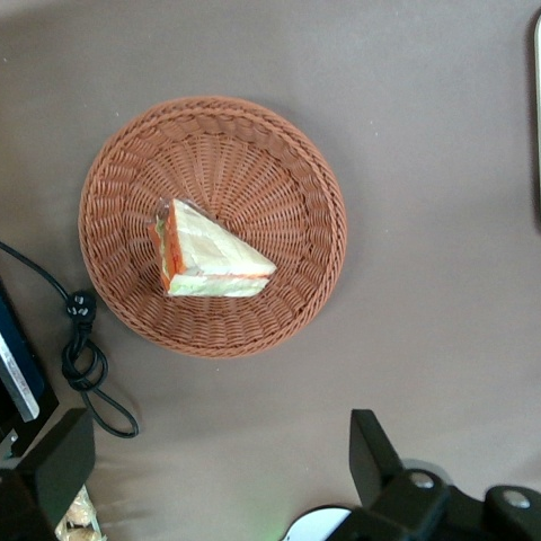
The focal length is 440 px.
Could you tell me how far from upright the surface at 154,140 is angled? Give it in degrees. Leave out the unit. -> 30
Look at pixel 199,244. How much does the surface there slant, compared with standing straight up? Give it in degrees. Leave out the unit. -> 13
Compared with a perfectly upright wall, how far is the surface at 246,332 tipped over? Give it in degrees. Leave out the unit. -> 36
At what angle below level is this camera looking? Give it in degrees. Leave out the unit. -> 72
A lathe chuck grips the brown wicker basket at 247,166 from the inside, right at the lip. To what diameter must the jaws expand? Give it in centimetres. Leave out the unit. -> 27.3
